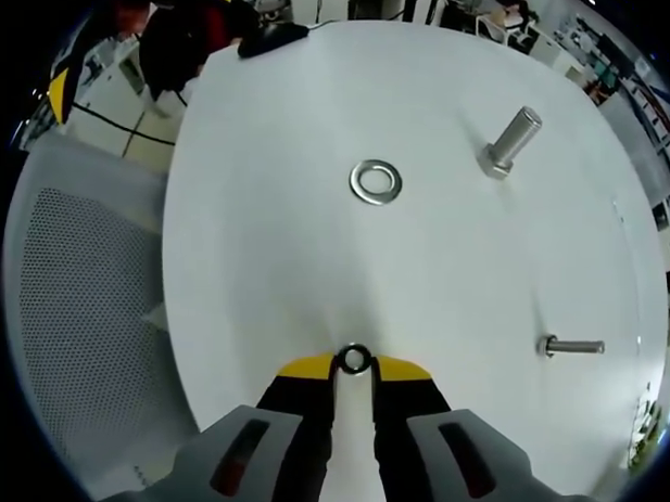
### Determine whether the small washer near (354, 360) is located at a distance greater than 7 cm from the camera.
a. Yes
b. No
a.

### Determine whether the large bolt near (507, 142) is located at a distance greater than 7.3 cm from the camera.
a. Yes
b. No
a.

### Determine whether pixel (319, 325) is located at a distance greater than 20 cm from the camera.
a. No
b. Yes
a.

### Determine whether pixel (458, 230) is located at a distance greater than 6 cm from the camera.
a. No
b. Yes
b.

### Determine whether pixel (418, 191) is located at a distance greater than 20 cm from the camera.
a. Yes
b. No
b.

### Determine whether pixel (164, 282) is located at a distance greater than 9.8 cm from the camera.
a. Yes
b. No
a.

